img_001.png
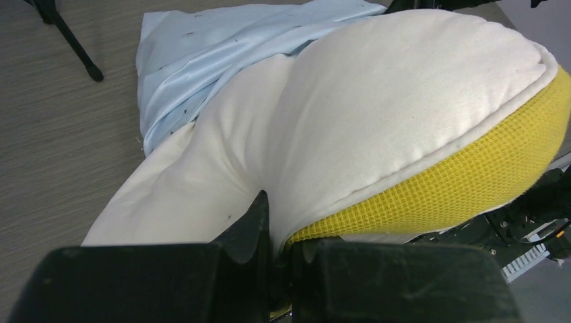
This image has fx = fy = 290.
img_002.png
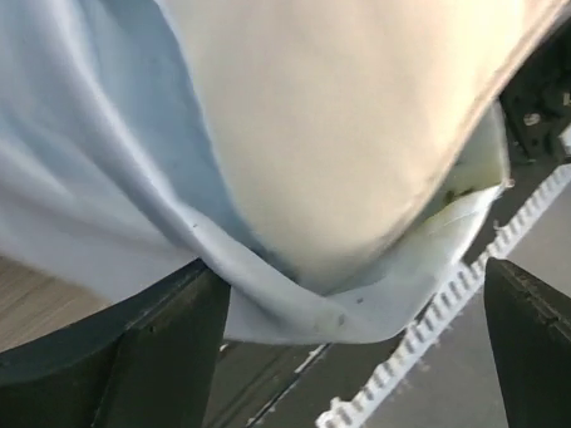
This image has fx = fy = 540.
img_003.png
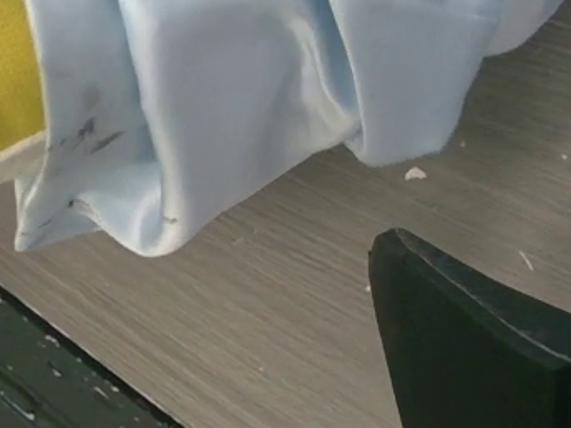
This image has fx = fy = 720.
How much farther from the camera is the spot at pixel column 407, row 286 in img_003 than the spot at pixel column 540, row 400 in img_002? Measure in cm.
3.3 centimetres
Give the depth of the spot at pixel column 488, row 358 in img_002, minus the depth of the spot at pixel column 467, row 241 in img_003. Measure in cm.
5.9 centimetres
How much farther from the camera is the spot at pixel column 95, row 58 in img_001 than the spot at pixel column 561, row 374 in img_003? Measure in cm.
42.1 centimetres
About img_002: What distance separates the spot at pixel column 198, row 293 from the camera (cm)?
12.7 centimetres
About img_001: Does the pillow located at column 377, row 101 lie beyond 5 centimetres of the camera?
Yes
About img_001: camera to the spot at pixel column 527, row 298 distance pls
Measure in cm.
47.6 centimetres
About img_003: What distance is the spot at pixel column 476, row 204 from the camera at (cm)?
36.2 centimetres
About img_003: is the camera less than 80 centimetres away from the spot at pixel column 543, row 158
Yes
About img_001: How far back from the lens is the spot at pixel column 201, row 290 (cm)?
3.1 centimetres
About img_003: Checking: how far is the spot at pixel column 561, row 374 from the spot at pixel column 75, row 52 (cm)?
10.7 centimetres
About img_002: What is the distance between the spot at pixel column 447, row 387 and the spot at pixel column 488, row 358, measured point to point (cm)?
4.8 centimetres
